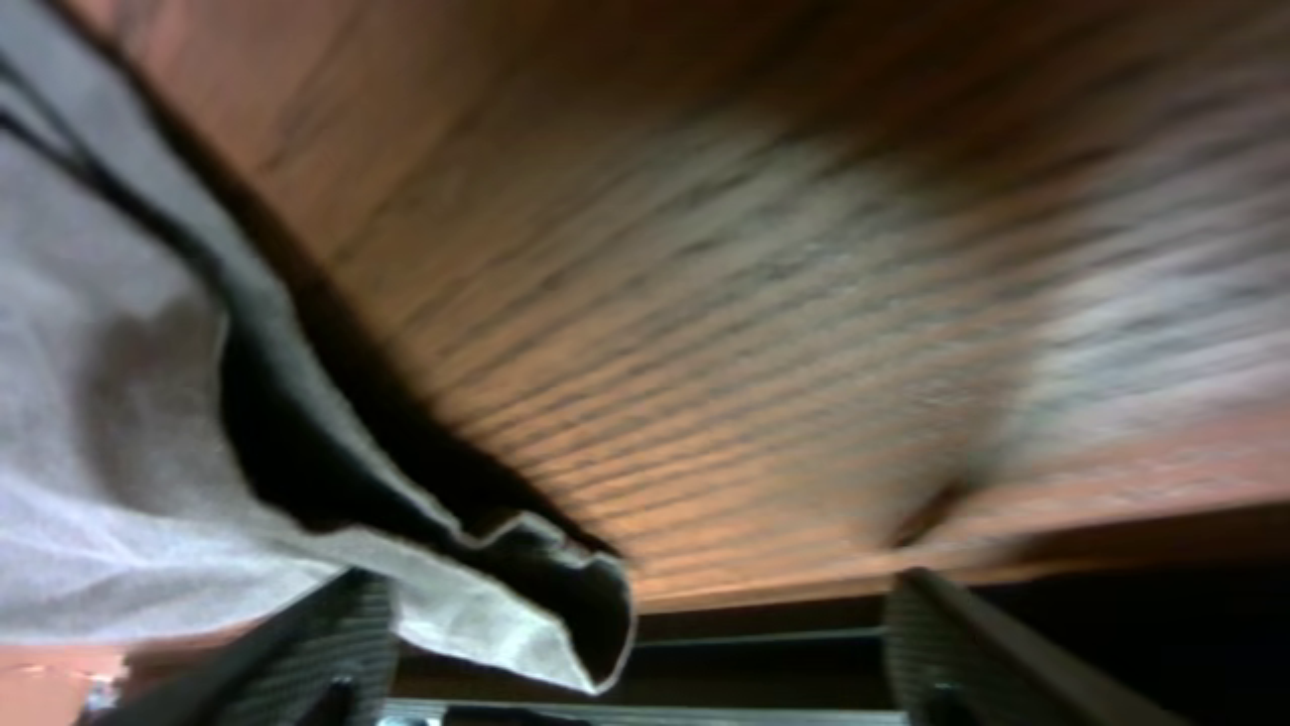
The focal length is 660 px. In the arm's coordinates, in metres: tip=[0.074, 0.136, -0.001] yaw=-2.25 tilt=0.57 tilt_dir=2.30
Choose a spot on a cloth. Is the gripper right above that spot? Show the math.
Cloth: at (101, 204)
Going straight down, the gripper lands at: (645, 527)
Gap right in the picture ≈ -0.043 m
Gap up in the picture ≈ 0.063 m
Picture right, in the arm's axes = (cos(yaw), sin(yaw)) = (cos(-2.25), sin(-2.25)) = (-0.628, -0.778)
Picture up, in the arm's axes = (-sin(yaw), cos(yaw)) = (0.778, -0.628)
Move = gap right · picture right + gap up · picture up = -0.043 · (-0.628, -0.778) + 0.063 · (0.778, -0.628) = (0.076, -0.006) m
Goal = tip + move = (0.074, 0.136) + (0.076, -0.006) = (0.150, 0.130) m
Length of the move = √(0.076² + (-0.006)²) = 0.076 m
Lined up (within 0.02 m)? 0.076 ≥ 0.02, so no
